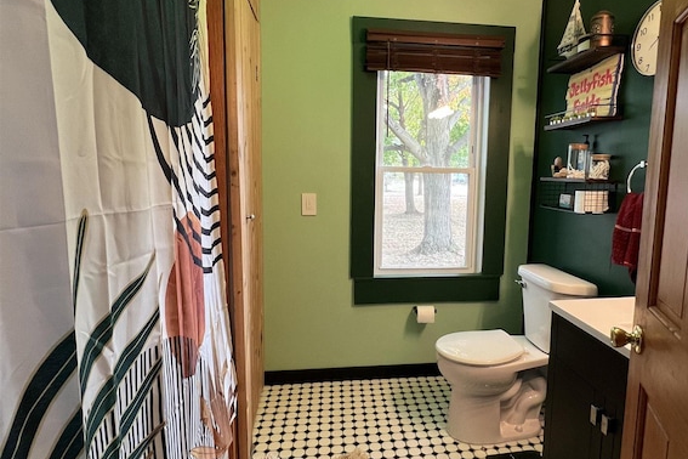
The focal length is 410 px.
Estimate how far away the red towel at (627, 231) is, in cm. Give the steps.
Edge pixels: (640, 192), (632, 280)
Physical size ≈ 33.5 cm
Size in pixels = √((640 - 632)² + (280 - 192)²) = 88 px
Depth = focal length · physical size / size in pixels = 410 · 33.5 / 88 = 156.1 cm
